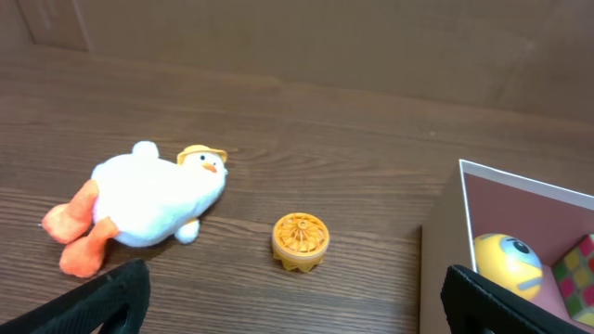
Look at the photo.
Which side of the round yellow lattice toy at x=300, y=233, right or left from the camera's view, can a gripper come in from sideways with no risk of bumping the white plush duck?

Right.

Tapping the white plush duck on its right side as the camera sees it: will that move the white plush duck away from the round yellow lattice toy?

Yes.

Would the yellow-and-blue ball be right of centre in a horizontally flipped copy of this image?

No.

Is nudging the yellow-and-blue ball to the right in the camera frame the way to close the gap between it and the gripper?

No.

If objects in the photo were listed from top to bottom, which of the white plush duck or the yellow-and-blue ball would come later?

The yellow-and-blue ball.

